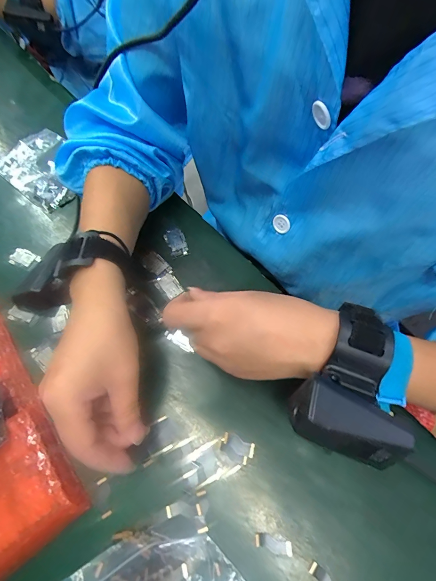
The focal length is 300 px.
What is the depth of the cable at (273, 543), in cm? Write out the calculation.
Opposite edges: (255, 538), (292, 551)
Real size ≈ 3.0 cm
Size in the image = √((292 - 255)² + (551 - 538)²) = 39 px
Depth = focal length · real size / size in the image = 300 · 3.0 / 39 = 23.1 cm
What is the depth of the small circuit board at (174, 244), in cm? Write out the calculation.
Opposite edges: (171, 228), (180, 256)
Real size ≈ 3.4 cm
Size in the image = √((180 - 171)² + (256 - 228)²) = 29 px
Depth = focal length · real size / size in the image = 300 · 3.4 / 29 = 35.2 cm
